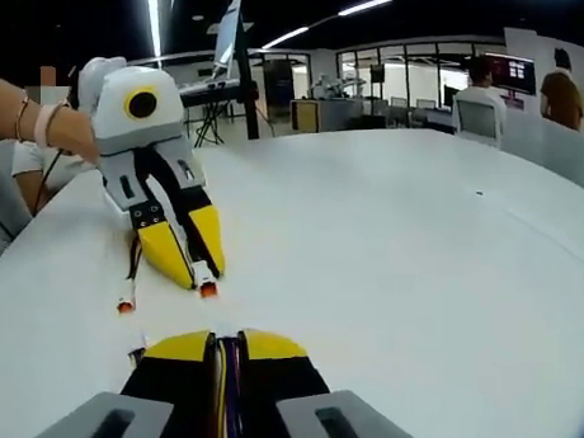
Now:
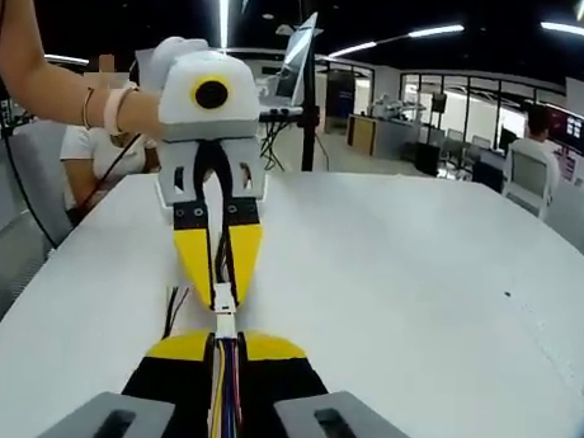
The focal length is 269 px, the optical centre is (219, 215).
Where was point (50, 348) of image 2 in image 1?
[10, 320]
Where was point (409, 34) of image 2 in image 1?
[339, 14]
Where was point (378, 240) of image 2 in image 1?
[335, 174]
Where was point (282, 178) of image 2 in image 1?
[230, 149]
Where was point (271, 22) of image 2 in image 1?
[201, 23]
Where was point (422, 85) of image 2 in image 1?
[358, 61]
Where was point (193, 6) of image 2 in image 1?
[124, 17]
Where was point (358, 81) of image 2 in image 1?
[295, 68]
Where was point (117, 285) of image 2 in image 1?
[76, 250]
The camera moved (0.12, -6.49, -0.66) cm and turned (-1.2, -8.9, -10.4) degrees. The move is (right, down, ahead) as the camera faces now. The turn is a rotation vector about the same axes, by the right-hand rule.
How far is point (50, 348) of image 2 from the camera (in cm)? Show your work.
In image 1: (10, 320)
Lens distortion: too large to triangulate
Estimated depth ~ 17.2 cm
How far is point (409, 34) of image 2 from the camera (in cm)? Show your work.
In image 1: (339, 14)
Lens distortion: too large to triangulate
Estimated depth ~ 315.8 cm
